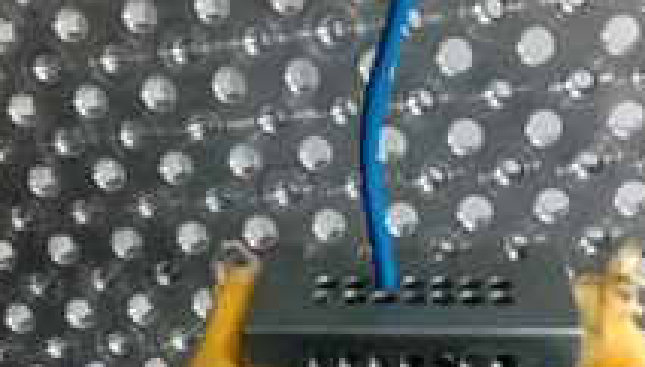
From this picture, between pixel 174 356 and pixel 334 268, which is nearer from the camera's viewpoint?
pixel 334 268

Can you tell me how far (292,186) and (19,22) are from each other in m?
0.085

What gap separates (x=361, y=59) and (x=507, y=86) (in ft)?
0.122

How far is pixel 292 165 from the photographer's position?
24.5 cm

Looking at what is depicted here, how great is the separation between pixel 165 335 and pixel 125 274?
0.83 inches

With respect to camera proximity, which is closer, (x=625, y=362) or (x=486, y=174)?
(x=625, y=362)

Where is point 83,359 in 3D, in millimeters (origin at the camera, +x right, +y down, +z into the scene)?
(-72, 53, 280)

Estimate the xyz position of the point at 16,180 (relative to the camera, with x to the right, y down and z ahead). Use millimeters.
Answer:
(-86, 0, 269)

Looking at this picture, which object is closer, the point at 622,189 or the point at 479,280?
the point at 479,280

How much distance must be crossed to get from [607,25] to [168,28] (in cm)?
11.2

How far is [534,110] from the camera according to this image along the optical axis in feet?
0.734

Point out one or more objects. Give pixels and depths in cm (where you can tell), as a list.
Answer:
- dark grey connector (407, 316): 11.1 cm
- blue cable (383, 101)

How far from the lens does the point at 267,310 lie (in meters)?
0.116

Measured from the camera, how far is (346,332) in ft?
0.360

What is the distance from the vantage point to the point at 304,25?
9.24 inches

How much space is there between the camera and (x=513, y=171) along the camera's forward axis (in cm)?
22.9

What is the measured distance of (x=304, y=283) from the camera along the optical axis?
0.396 feet

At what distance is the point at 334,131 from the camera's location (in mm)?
240
